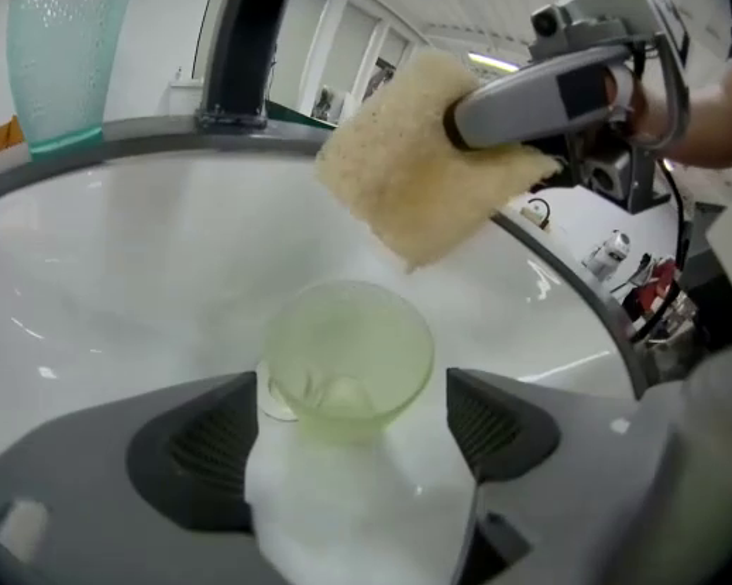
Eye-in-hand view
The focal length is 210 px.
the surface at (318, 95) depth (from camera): 2564 millimeters
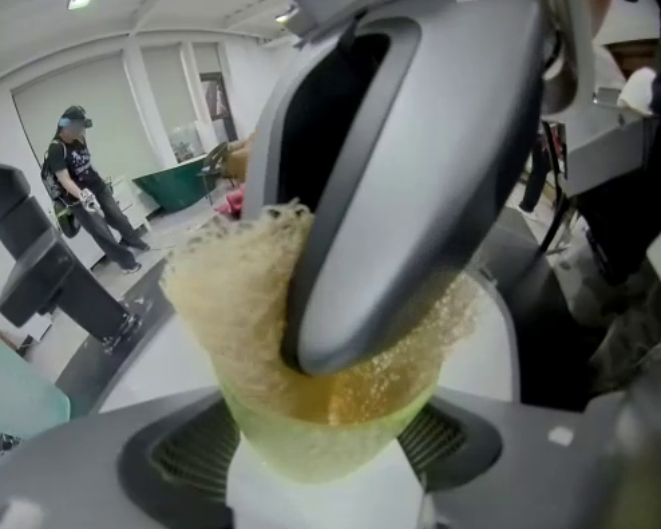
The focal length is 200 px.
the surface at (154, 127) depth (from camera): 2143 millimeters
